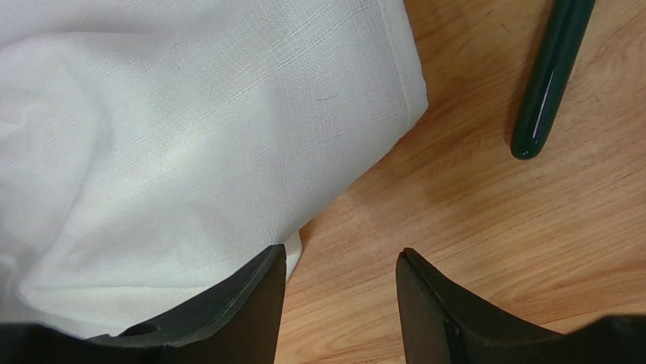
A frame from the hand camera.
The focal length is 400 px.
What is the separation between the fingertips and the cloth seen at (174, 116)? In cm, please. about 10.1 cm
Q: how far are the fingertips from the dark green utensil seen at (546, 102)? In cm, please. about 9.0 cm
